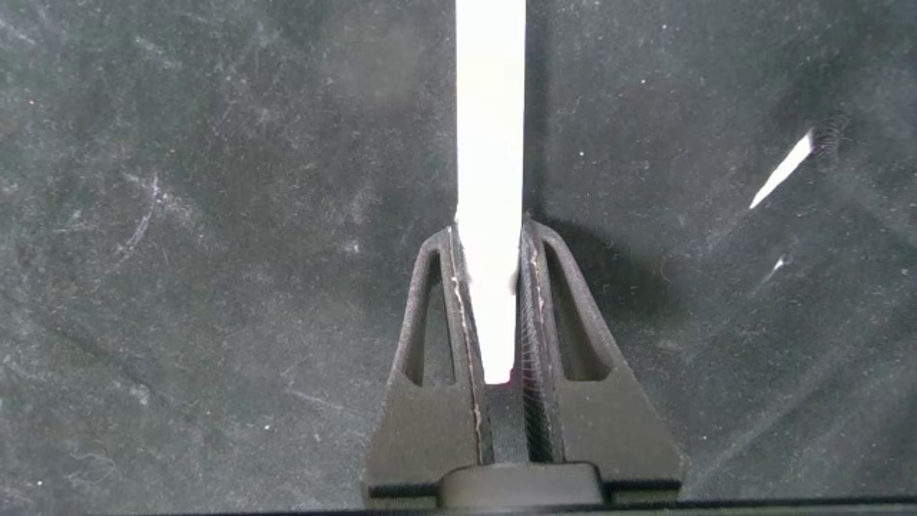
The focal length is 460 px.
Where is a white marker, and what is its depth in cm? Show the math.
Pixel: (489, 20)
Edge pixels: (459, 192), (520, 192)
Span in pixels = 520 − 459 = 61 px
Actual span ≈ 1.6 cm
Distance from the camera = focal length × actual span / span in pixels = 460 × 1.6 / 61 = 12.1 cm
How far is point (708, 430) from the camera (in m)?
0.130
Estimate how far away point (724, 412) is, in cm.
12.9
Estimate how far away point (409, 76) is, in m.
0.121
